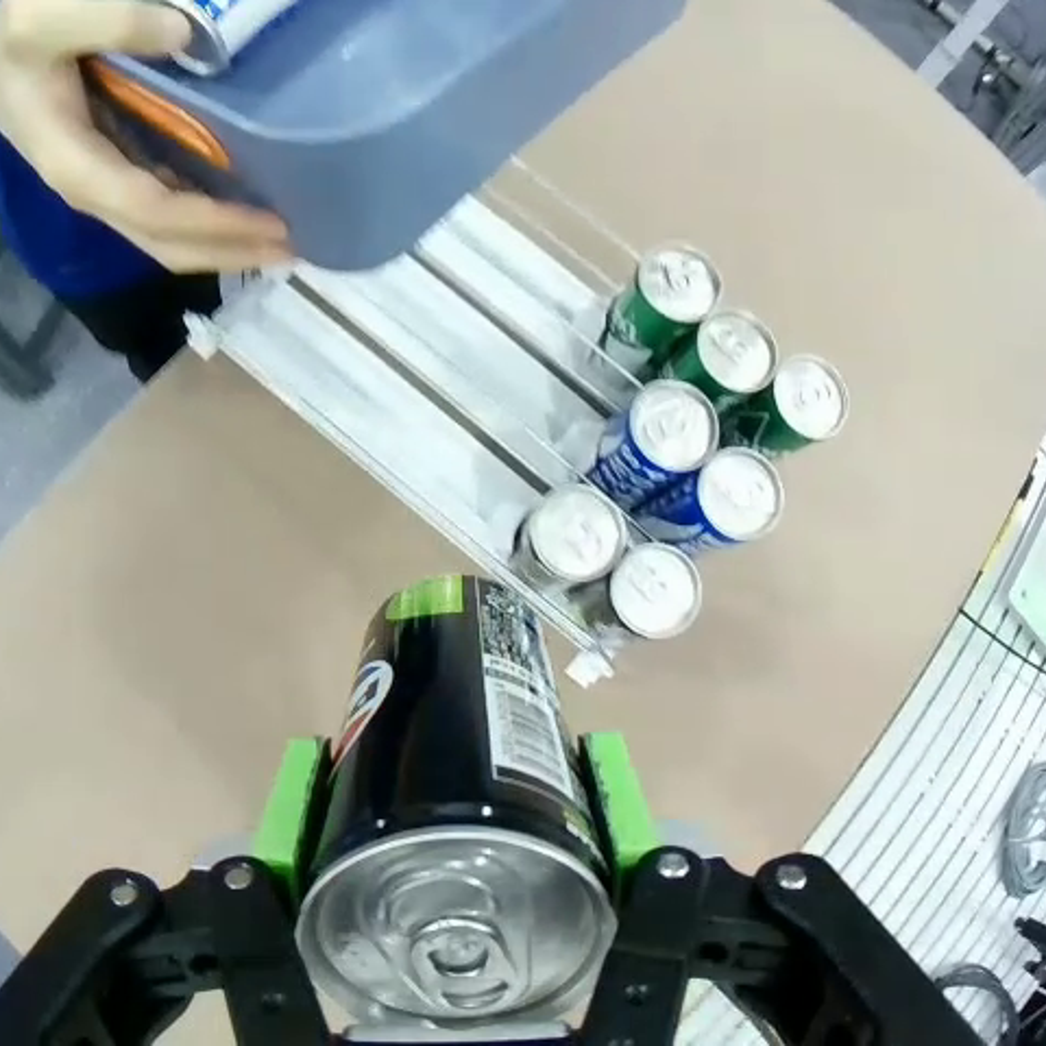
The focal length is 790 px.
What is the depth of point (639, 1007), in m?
0.078
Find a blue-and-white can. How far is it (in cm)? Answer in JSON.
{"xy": [728, 502], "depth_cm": 41.5}
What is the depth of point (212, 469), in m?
0.538
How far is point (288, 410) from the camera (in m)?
0.549
